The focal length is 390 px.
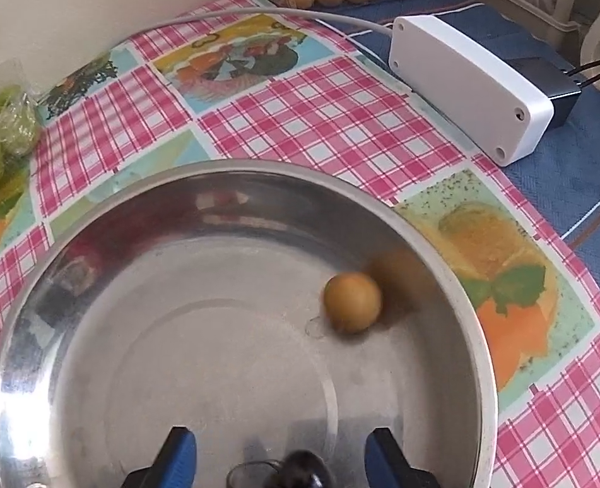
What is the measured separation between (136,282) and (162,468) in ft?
0.430

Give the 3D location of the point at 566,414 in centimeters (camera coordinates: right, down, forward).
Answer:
(13.1, 7.2, 14.1)

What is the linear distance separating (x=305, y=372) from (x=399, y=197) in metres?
0.107

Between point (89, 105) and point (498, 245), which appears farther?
point (89, 105)

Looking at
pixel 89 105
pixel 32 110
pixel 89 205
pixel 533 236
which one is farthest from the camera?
pixel 89 105

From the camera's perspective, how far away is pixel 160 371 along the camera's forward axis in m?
0.172

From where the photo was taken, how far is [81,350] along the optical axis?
0.586ft

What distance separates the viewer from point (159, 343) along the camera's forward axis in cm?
17.9

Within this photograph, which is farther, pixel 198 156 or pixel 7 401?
pixel 198 156

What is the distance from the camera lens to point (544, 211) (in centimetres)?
19.8

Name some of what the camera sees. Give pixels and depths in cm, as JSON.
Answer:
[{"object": "steel bowl", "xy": [30, 331], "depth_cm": 16.4}]

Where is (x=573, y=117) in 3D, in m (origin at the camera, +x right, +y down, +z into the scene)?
(0.211, -0.113, 0.239)

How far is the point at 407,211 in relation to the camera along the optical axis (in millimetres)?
203

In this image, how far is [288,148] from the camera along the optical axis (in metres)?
0.231

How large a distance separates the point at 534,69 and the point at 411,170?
12.8 cm

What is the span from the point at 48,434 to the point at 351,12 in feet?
1.314

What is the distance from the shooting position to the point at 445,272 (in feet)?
0.484

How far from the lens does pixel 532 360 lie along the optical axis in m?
0.157
